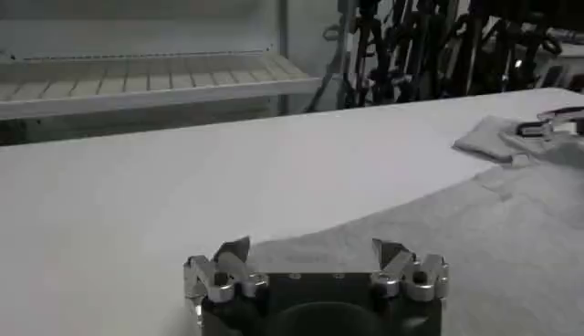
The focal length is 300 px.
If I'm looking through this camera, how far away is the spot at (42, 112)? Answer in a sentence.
The camera is separated from the spot at (42, 112) by 27.2in.
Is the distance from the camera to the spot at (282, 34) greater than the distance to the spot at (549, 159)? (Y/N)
Y
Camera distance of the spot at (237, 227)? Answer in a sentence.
From the viewpoint of this photo, the spot at (237, 227) is 11.0in away.
